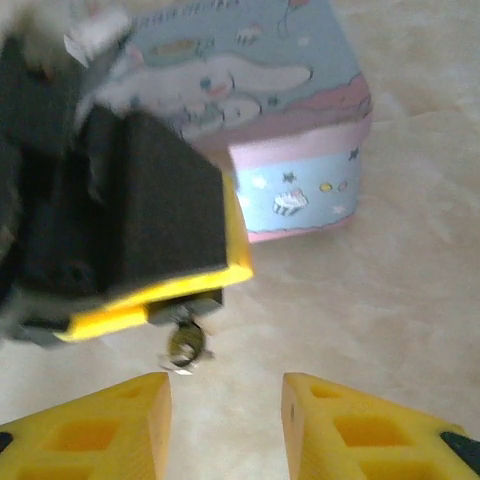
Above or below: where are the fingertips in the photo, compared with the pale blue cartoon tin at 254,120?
Below.
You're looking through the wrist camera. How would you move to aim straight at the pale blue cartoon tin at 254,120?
Right 0.012 meters, up 0.044 meters.
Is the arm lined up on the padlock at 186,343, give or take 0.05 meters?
Yes.
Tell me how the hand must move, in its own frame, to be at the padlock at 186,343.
Left 0.015 meters, down 0.023 meters, forward 0.043 meters.
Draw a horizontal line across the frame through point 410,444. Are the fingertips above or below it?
Above.
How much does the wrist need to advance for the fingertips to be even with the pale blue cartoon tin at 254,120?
About 0.114 meters.
